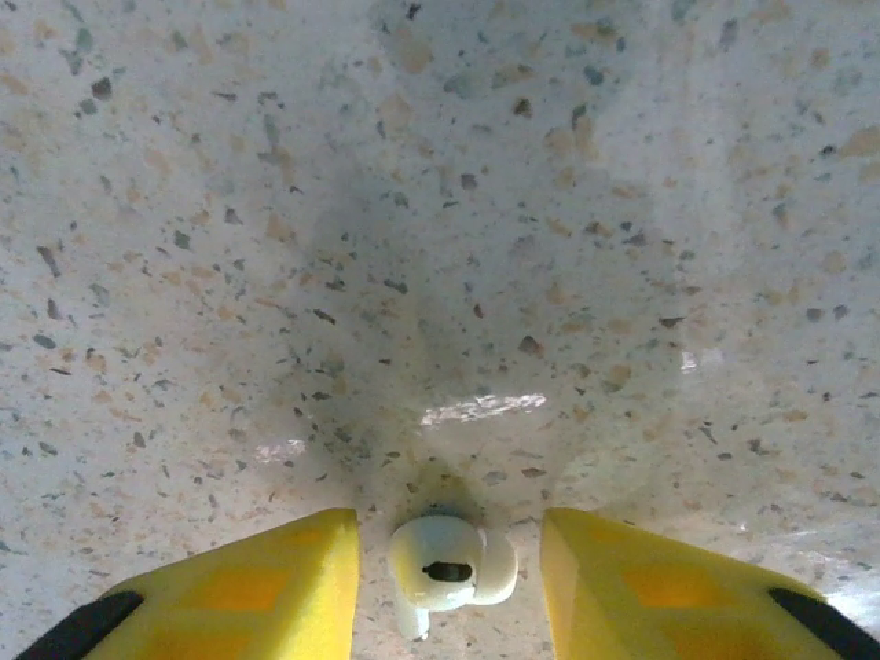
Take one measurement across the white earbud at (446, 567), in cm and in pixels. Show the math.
Real size ≈ 1.5 cm
Opposite edges: (422, 517), (463, 604)
Size in the image = sqrt((463 - 422)^2 + (604 - 517)^2) = 96 px
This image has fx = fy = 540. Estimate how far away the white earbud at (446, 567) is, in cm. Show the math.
Distance from the camera = focal length * real size / size in the image = 540 * 1.5 / 96 = 8.4 cm
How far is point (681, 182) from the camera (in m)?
0.07
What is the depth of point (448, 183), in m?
0.07
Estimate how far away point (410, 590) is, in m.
0.08
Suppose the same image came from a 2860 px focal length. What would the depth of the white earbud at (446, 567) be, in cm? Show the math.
Distance from the camera = focal length * real size / size in the image = 2860 * 1.5 / 96 = 44.7 cm
